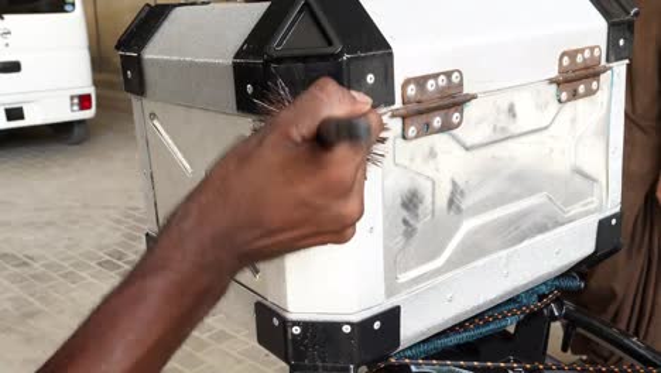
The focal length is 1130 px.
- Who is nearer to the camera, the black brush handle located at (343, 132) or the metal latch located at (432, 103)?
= black brush handle
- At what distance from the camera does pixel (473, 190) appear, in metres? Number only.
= 1.24
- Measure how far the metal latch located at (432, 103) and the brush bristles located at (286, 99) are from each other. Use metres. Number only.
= 0.17
